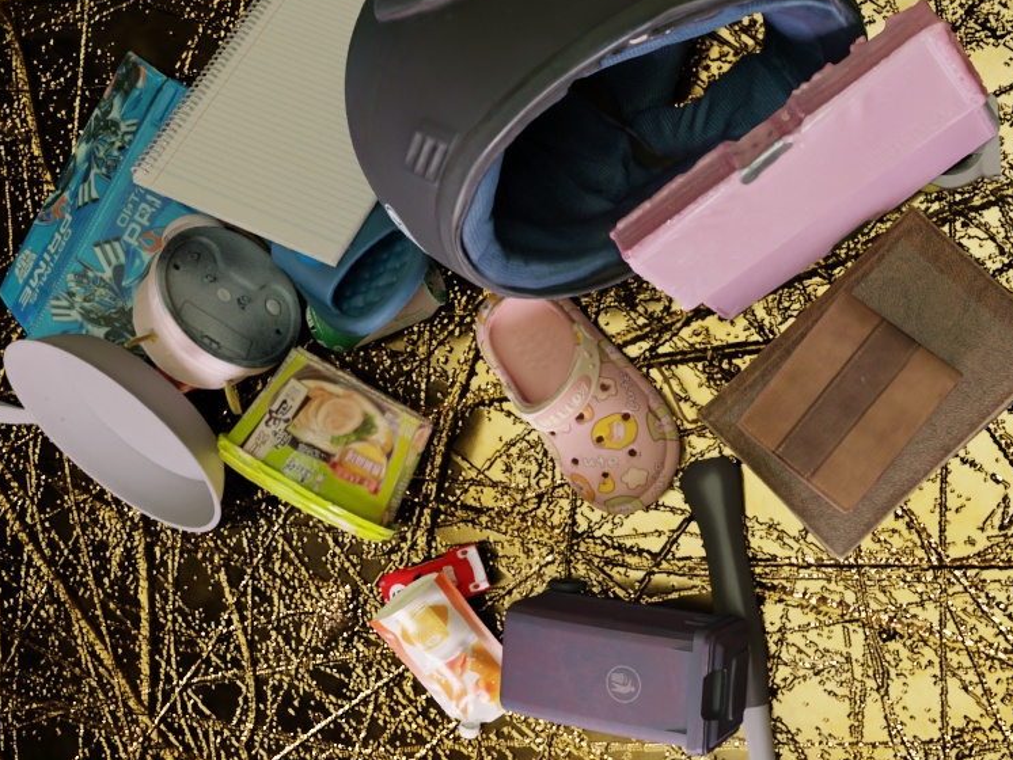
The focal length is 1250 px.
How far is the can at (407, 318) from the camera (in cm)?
94.8
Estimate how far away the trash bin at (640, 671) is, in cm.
86.4
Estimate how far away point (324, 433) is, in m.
0.865
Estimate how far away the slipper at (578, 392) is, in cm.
89.6
